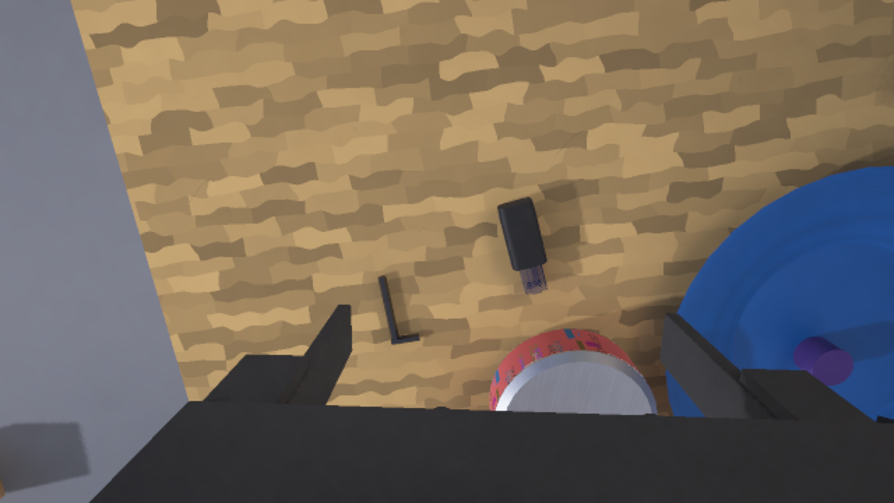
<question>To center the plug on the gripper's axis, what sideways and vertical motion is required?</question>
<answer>0.7 inches right, then 0.2 inches up</answer>
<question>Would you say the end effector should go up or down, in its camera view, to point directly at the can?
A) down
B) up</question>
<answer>A</answer>
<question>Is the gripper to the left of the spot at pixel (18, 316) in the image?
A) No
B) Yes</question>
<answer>A</answer>
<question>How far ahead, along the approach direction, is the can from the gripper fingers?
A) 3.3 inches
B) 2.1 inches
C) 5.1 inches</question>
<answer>A</answer>
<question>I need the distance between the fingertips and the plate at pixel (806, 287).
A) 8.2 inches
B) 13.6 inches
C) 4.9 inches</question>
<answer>A</answer>
